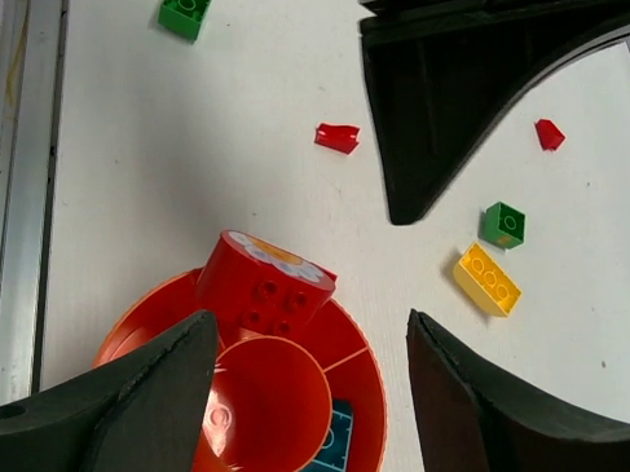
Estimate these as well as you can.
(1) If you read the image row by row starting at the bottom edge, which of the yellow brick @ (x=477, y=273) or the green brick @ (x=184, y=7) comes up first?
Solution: The yellow brick.
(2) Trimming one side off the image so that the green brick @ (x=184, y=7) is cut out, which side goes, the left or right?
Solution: Left.
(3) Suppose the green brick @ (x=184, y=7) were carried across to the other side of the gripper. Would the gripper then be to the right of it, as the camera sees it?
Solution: No.
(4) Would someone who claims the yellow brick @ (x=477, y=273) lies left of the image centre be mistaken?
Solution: Yes.
